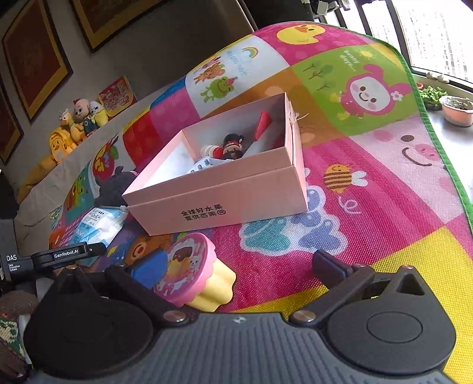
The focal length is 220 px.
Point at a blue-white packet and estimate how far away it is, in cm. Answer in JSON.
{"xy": [100, 224], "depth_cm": 29.3}
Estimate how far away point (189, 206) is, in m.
0.22
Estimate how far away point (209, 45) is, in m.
0.99
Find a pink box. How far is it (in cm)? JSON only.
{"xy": [260, 185], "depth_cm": 18.9}
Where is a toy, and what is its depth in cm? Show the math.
Pixel: (232, 141)
Edges: (222, 146), (241, 146)
Span in pixels = 241 - 222 = 19 px
Actual span ≈ 3.0 cm
Depth = focal length × actual span / span in pixels = 220 × 3.0 / 19 = 34.7 cm
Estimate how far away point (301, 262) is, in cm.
15.9
